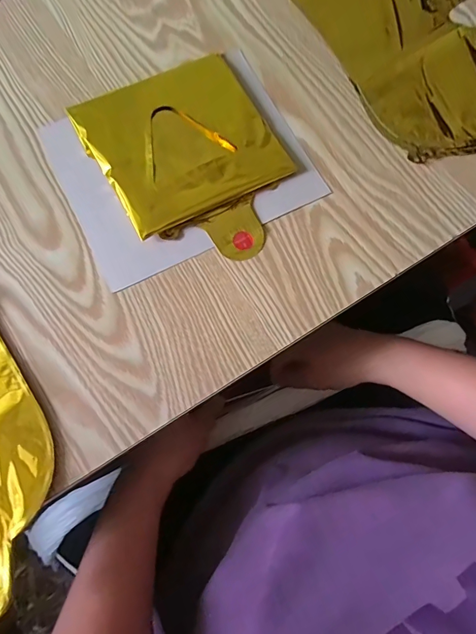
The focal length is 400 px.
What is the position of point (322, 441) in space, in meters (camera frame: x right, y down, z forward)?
(0.085, 0.126, 0.405)

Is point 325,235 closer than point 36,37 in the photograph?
Yes

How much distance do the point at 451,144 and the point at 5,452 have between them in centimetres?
42.0

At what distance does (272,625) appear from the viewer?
236 mm

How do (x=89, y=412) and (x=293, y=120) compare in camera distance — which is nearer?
(x=89, y=412)

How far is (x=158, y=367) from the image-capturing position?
0.29 m

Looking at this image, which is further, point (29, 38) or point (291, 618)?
point (29, 38)

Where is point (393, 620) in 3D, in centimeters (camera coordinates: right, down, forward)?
(7.4, 14.5, 19.2)

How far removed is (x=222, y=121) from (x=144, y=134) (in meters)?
0.07

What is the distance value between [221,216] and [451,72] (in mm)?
247

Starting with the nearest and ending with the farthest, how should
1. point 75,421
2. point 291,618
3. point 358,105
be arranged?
point 291,618, point 75,421, point 358,105

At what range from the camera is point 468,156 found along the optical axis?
338mm

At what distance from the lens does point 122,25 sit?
37.4 cm

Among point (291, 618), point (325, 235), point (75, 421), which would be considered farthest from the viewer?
point (325, 235)

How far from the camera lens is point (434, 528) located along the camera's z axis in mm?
240

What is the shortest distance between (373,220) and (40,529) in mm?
452

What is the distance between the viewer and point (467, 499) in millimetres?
252

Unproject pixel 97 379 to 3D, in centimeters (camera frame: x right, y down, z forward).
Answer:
(-10.0, 4.5, 28.7)

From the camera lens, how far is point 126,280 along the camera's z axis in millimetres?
307

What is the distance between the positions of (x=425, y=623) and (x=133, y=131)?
37.0 cm

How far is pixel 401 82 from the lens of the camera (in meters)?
0.35

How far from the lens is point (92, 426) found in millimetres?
277
